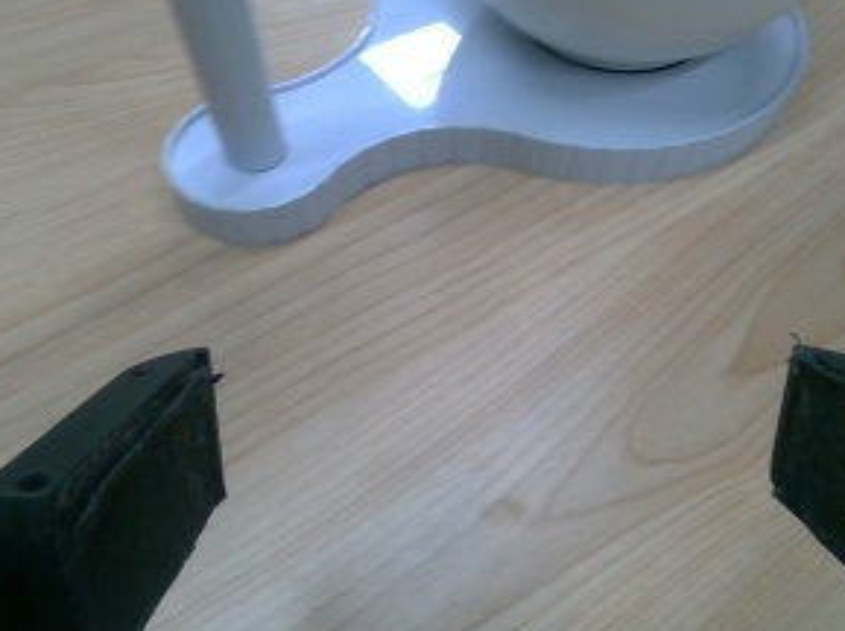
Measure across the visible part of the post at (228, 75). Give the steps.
Physical size ≈ 1.9 cm
Edge pixels: (201, 85), (264, 64)
Size in pixels = √((264 - 201)² + (85 - 64)²) = 66 px
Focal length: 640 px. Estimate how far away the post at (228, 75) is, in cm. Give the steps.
Depth = focal length × physical size / size in pixels = 640 × 1.9 / 66 = 18.4 cm
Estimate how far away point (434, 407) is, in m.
0.171
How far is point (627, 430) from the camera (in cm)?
16.8
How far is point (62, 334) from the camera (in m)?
0.182
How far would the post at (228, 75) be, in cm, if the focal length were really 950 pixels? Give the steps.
Depth = focal length × physical size / size in pixels = 950 × 1.9 / 66 = 27.3 cm
